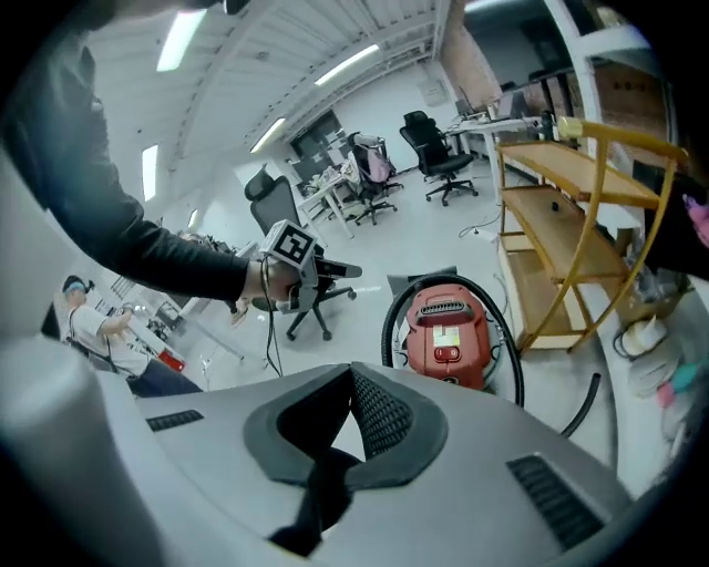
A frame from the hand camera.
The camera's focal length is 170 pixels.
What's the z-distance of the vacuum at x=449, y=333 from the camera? 0.364 m
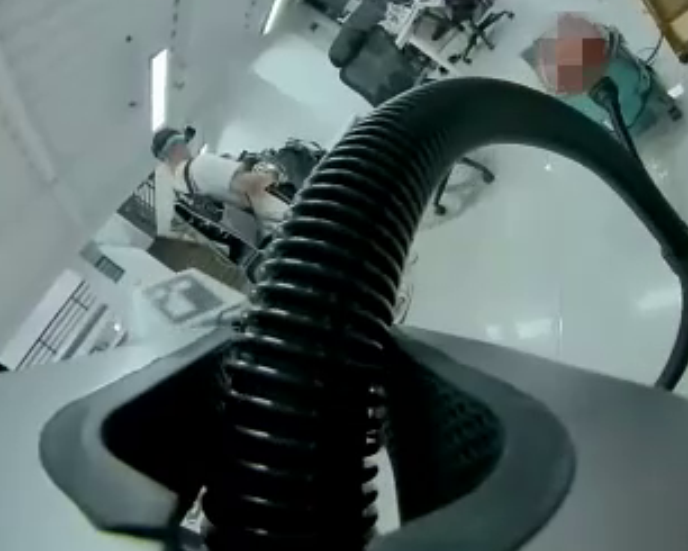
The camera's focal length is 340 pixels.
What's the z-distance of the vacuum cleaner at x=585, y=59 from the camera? 0.828 m
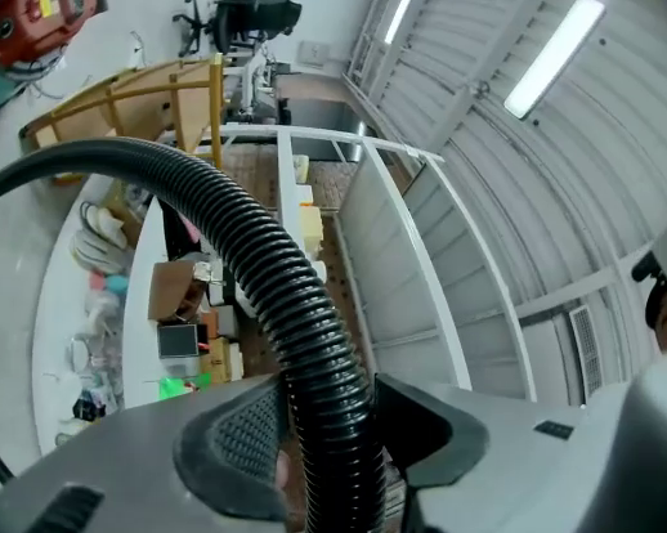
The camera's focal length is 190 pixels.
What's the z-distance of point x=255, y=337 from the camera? 0.985 m
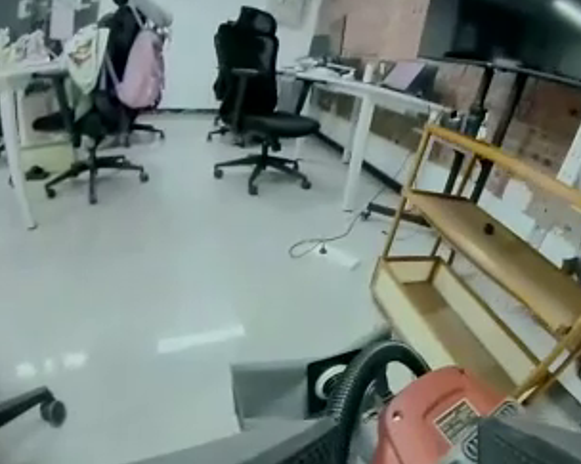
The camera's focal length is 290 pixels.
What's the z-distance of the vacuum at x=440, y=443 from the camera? 0.225 m
